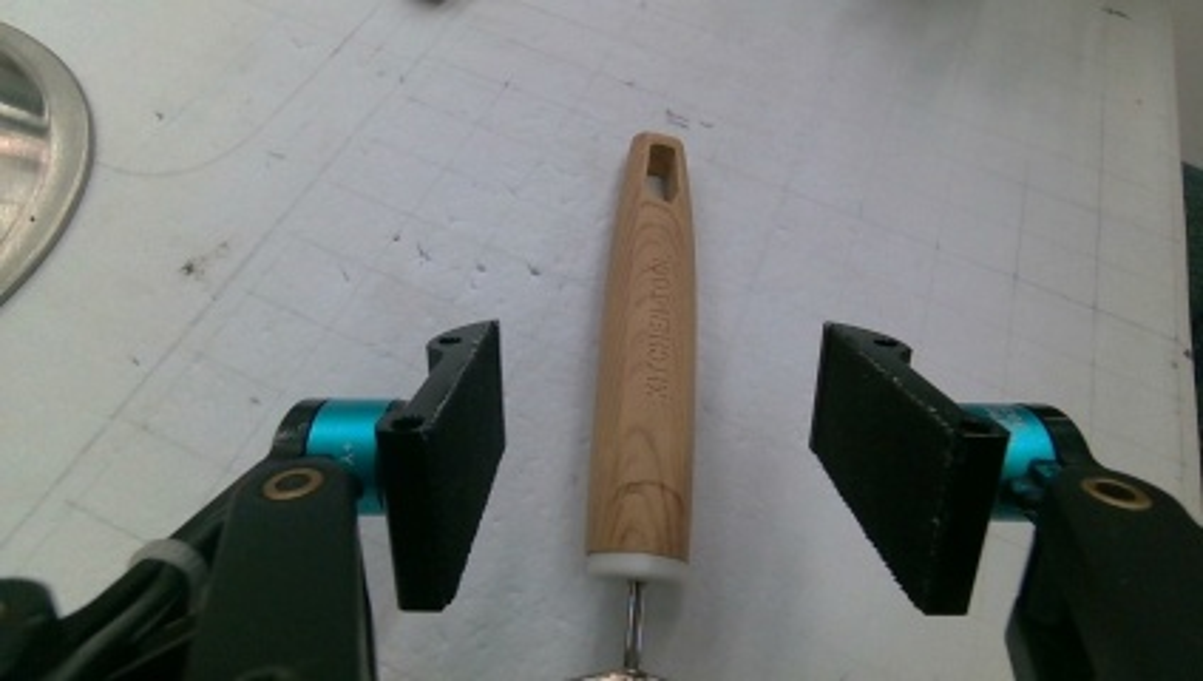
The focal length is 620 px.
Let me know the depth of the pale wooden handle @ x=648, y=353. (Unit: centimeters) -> approximately 14cm
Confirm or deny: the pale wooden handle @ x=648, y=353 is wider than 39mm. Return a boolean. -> false
